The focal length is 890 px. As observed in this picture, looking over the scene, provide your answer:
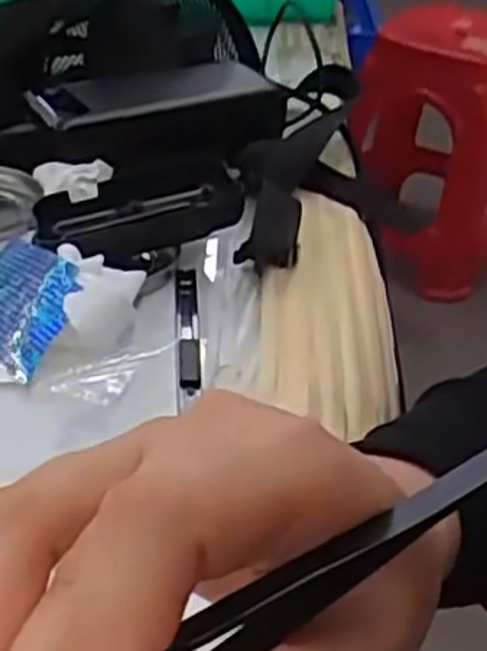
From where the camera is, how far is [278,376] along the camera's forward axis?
0.414 metres

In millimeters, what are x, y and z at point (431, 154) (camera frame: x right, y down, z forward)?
(448, -403, 2377)

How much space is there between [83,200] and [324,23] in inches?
16.23

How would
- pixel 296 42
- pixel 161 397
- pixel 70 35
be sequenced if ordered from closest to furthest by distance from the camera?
pixel 161 397 → pixel 70 35 → pixel 296 42

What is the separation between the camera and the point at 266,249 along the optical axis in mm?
486

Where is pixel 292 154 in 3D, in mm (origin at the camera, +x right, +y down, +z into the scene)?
(27, -99, 569)

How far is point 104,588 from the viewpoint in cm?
12.9

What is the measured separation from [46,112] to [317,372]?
24.0 cm

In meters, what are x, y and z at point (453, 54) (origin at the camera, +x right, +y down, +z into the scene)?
(0.401, -0.518, 1.954)

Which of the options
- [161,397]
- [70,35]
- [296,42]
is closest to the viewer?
[161,397]

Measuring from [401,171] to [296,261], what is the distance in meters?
1.898

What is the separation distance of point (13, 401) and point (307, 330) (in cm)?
14.8

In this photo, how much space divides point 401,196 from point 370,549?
224.8 centimetres

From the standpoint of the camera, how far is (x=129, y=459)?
0.578ft

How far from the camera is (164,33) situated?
2.142 feet

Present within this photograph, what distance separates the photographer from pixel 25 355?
394 millimetres

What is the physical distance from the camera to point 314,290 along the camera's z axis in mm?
479

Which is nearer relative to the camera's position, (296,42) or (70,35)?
(70,35)

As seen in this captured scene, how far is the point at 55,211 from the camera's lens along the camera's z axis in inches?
19.27

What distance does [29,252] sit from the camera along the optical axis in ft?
1.449

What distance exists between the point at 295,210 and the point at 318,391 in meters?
0.141

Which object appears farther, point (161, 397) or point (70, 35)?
point (70, 35)
